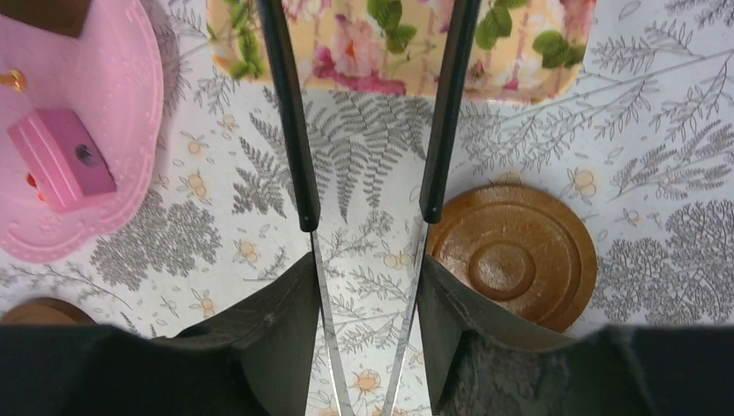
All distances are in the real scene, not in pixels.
Point (75, 353) and point (429, 274) are 10 cm apart.
Measured in 3D, the distance from point (123, 304) to point (287, 321) is 29 cm.
Point (602, 266) and point (473, 210) are 9 cm apart.
Point (123, 304) is at a depth of 31 cm.
Point (602, 266) is at a depth of 23 cm.
The distance from the camera to point (75, 353) is 3 cm.
The photo places point (223, 34) at a depth of 24 cm.
Of point (287, 321) and point (473, 210), the one sitting further away is point (473, 210).
